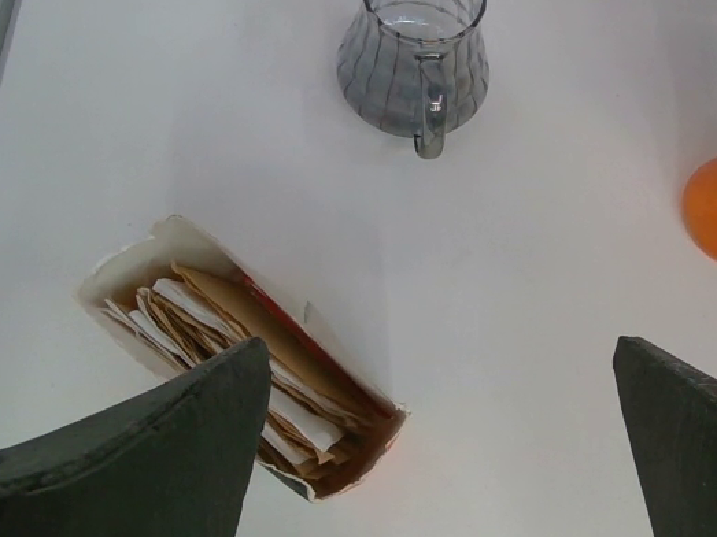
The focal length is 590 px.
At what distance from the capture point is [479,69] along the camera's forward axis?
1.300 feet

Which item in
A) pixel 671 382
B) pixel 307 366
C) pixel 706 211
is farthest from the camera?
pixel 706 211

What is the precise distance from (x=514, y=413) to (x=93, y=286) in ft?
0.823

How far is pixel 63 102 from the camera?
44.3 cm

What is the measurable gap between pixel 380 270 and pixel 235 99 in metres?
0.165

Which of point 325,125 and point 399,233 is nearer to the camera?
point 399,233

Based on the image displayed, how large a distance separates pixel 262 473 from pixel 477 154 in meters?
0.261

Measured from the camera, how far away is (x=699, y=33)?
0.464 meters

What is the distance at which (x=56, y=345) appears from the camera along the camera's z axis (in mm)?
389

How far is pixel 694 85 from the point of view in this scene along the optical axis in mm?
447

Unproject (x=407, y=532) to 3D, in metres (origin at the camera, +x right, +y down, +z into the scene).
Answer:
(0.030, 0.159, 0.350)

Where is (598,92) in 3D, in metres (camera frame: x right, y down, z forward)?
(0.190, -0.140, 0.445)

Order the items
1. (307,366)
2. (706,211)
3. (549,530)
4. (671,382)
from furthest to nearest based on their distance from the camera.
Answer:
(706,211)
(549,530)
(307,366)
(671,382)

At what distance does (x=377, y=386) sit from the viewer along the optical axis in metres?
0.378

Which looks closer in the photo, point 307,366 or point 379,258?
point 307,366

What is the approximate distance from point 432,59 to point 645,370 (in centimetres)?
27.7

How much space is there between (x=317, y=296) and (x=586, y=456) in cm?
20.4

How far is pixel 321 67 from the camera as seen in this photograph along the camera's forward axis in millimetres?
451

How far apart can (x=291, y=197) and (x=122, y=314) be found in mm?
176

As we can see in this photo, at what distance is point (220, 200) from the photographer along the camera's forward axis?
418mm

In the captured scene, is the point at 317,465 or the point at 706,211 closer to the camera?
the point at 317,465

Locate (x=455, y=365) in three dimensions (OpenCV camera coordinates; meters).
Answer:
(0.065, 0.063, 0.381)

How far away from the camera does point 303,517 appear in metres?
0.355
